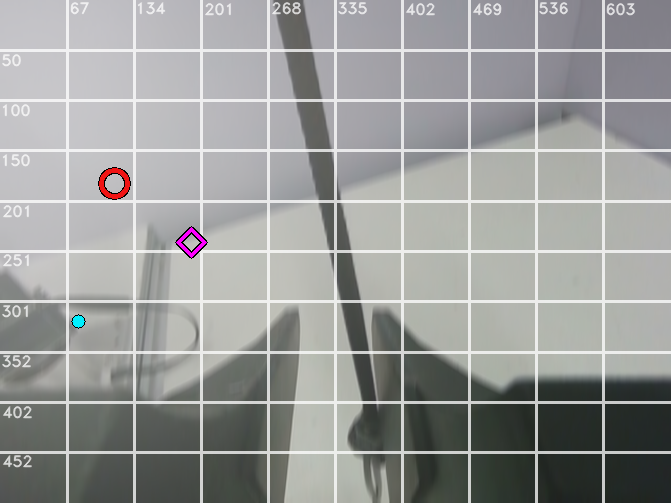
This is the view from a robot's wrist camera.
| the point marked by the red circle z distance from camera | 60.2 centimeters |
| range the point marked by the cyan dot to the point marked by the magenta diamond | 18.1 centimeters |
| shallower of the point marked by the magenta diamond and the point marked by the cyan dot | the point marked by the cyan dot |
